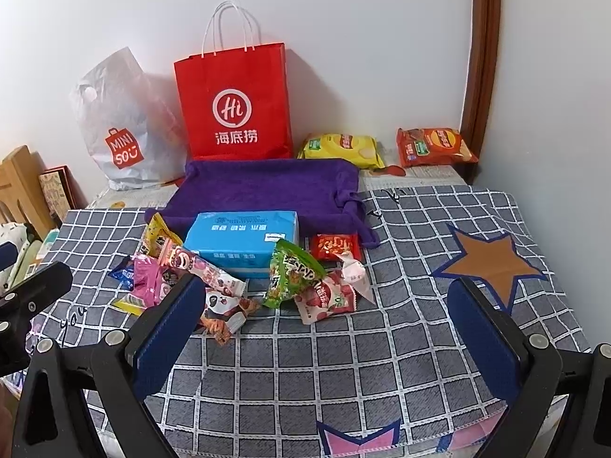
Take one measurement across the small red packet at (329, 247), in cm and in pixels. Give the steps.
Real span ≈ 7.0 cm
Edge pixels: (310, 247), (359, 247)
Apparent span = 359 − 310 = 49 px
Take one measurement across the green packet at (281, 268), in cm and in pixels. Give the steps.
Real span ≈ 5.6 cm
Edge pixels: (272, 253), (298, 293)
Apparent span = √((298 − 272)² + (293 − 253)²) = 48 px
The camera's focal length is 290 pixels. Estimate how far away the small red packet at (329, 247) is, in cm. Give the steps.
Distance = focal length × real span / apparent span = 290 × 7.0 / 49 = 41.4 cm
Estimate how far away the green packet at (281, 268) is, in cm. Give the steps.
Distance = focal length × real span / apparent span = 290 × 5.6 / 48 = 33.8 cm
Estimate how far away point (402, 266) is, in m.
0.38
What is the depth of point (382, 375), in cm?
25.8
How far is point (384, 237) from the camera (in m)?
0.44
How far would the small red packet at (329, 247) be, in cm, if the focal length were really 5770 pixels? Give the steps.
Distance = focal length × real span / apparent span = 5770 × 7.0 / 49 = 824.3 cm
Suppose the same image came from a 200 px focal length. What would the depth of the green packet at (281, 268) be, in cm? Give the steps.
Distance = focal length × real span / apparent span = 200 × 5.6 / 48 = 23.3 cm
